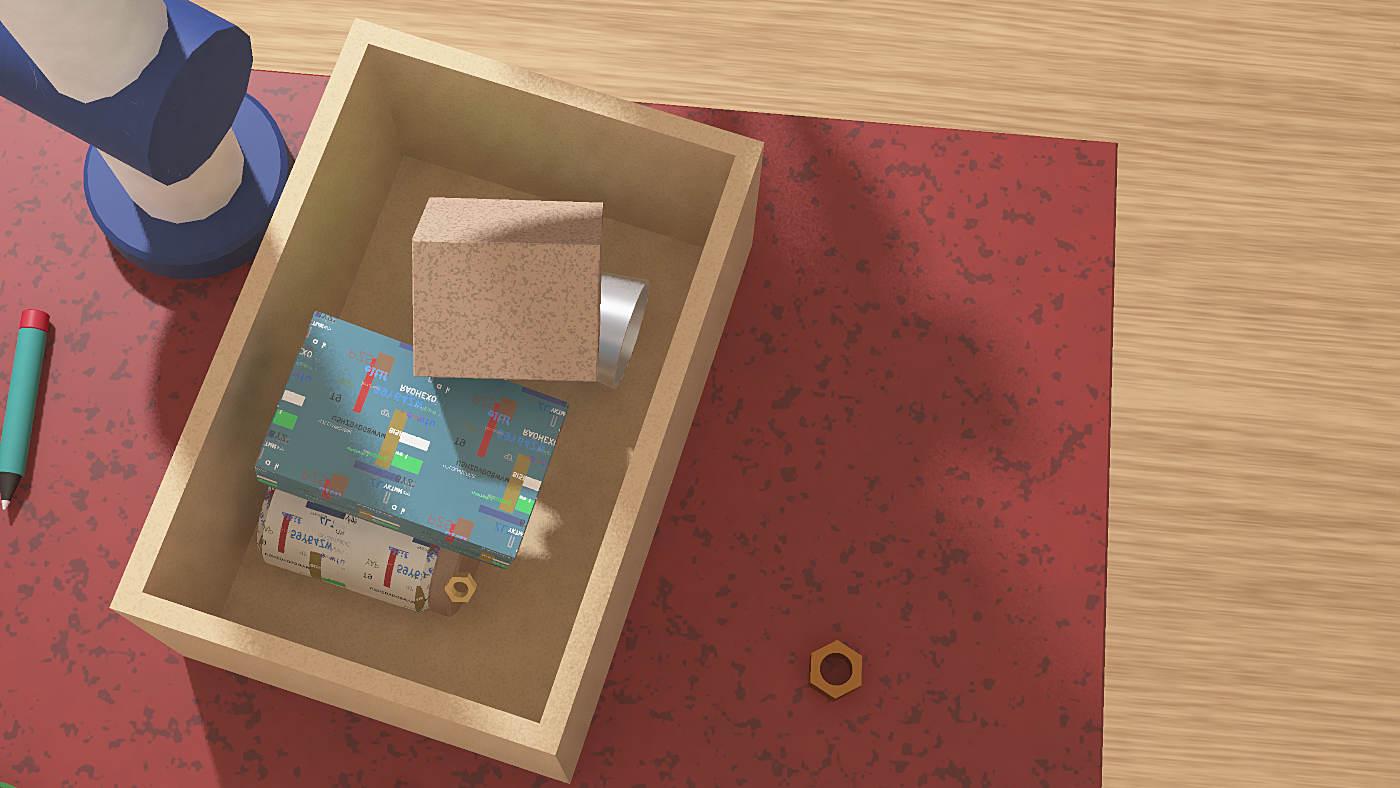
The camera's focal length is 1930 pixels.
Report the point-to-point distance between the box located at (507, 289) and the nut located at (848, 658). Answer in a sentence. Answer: distance from the box located at (507, 289) to the nut located at (848, 658) is roughly 0.34 m
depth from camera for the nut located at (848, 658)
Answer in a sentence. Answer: Seen from the camera, the nut located at (848, 658) lies at a depth of 1.22 m.
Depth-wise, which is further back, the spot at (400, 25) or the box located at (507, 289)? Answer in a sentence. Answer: Depth comparison of the spot at (400, 25) and the box located at (507, 289): the farther is the spot at (400, 25).
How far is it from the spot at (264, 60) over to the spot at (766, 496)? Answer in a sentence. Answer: The vector from the spot at (264, 60) to the spot at (766, 496) has a length of 1.32 m.
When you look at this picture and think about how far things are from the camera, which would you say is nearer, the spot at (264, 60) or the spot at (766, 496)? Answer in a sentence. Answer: For the spot at (264, 60) versus the spot at (766, 496), closer to the camera is the spot at (766, 496).
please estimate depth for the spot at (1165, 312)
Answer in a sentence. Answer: The spot at (1165, 312) has a depth from the camera of 2.28 m.
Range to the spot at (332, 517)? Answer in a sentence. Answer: In camera coordinates, the spot at (332, 517) has a depth of 1.17 m.
